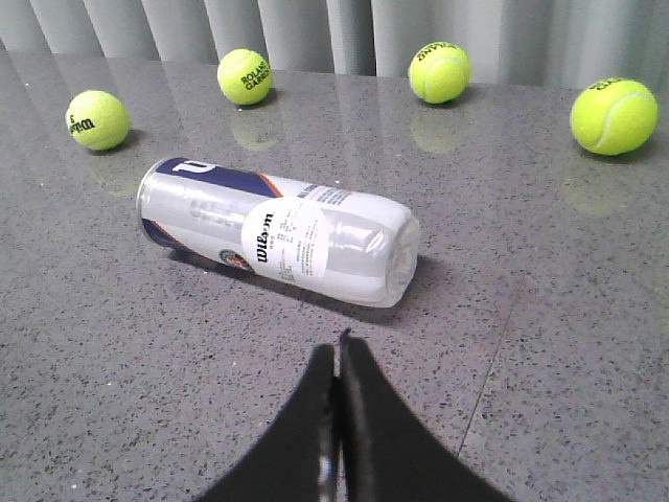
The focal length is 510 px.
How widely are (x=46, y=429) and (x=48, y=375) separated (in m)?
0.043

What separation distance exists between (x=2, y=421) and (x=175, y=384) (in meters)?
0.102

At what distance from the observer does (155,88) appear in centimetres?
77.6

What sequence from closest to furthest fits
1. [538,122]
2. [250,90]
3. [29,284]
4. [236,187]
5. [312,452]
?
[312,452] < [236,187] < [29,284] < [538,122] < [250,90]

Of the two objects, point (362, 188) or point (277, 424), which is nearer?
point (277, 424)

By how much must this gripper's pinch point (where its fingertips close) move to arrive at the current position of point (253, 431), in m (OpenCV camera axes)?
(-0.046, 0.069, 0.155)

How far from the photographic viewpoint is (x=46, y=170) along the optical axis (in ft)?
1.927

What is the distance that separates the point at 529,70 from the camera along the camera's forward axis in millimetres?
589

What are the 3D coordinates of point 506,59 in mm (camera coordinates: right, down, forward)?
(188, -203, 577)

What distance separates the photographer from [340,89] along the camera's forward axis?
0.665 metres

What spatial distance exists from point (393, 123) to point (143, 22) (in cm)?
55.3

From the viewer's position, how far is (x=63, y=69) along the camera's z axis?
93.7cm

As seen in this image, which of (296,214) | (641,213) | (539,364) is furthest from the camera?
(641,213)

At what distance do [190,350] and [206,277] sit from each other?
0.235 feet

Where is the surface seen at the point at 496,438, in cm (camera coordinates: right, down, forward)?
(7.7, 9.7, 25.1)

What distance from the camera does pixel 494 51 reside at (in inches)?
22.65

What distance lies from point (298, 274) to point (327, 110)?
34.6 centimetres

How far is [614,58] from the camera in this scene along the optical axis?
537mm

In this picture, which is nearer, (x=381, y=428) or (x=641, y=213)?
(x=381, y=428)

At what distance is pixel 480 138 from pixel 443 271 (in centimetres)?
20.1

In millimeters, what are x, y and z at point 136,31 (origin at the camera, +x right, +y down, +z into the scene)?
(-346, -356, 883)

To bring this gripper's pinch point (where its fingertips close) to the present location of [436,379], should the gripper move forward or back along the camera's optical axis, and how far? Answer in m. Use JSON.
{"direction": "forward", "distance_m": 0.167}

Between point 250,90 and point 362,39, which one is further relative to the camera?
point 362,39

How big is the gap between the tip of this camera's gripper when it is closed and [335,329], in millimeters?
208

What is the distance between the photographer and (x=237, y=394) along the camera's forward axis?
0.293 m

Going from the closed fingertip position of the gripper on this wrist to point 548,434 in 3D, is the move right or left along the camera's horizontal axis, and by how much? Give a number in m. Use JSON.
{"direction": "right", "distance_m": 0.101}

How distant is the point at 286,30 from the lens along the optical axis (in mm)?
718
